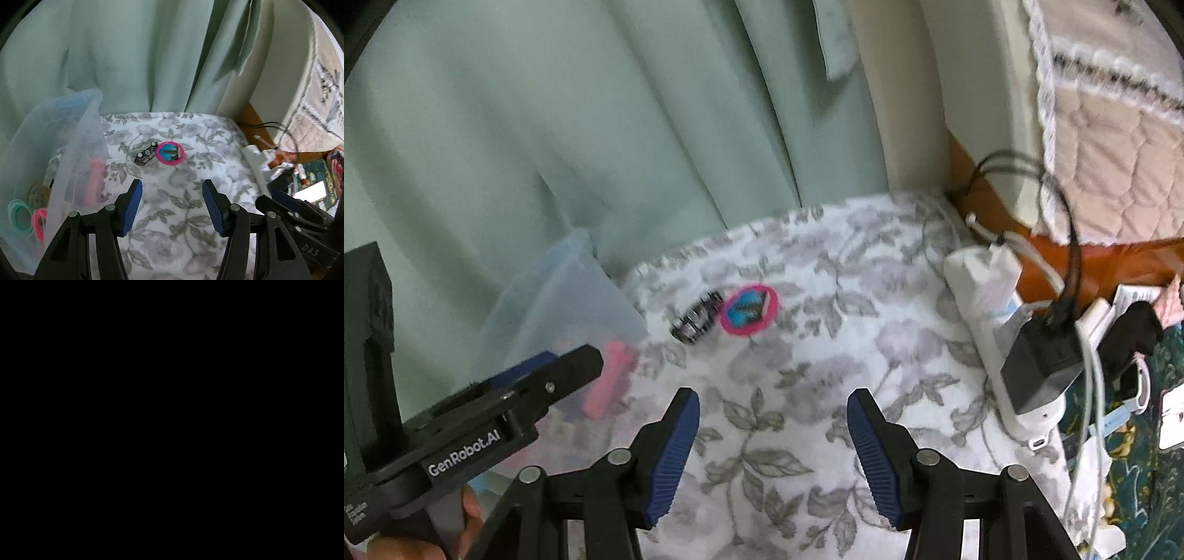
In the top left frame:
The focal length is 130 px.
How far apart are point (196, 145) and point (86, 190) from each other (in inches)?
11.37

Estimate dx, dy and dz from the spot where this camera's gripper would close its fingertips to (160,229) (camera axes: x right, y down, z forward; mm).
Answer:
(-23, 117, 85)

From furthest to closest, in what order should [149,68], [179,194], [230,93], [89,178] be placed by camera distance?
[230,93], [149,68], [179,194], [89,178]

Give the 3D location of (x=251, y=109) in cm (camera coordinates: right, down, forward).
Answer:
(26.2, -12.6, 36.6)

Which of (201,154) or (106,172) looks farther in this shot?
(201,154)

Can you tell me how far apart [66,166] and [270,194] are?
39.9 centimetres

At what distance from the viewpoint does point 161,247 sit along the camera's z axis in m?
0.192

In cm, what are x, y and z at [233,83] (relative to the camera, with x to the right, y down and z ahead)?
(20.0, -20.9, 36.2)

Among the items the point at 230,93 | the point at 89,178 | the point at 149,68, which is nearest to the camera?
the point at 89,178

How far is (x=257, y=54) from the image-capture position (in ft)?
0.820

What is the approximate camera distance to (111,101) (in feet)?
1.146

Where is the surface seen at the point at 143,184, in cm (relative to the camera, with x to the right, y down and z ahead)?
(-6.0, 7.7, 27.3)

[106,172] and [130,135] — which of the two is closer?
[106,172]

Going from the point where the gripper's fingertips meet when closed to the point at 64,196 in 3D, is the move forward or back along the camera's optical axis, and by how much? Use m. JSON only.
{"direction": "back", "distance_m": 0.038}

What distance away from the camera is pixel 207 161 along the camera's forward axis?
32.8 cm

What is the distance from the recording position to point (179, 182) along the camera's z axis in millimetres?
284

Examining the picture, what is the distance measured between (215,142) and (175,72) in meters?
0.224

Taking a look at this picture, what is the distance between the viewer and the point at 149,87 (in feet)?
1.165

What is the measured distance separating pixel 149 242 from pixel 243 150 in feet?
1.120

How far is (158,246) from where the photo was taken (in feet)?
0.636

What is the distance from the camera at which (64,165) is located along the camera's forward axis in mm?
108

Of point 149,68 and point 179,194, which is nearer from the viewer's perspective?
point 179,194

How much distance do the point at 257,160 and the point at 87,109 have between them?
38.1 centimetres

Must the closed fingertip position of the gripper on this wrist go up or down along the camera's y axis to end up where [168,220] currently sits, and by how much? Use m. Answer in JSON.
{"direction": "down", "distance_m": 0.104}

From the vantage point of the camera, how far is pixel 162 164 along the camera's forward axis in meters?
0.309

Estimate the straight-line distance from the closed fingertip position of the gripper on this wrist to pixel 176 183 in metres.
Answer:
0.158

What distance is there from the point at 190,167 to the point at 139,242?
20.4 cm
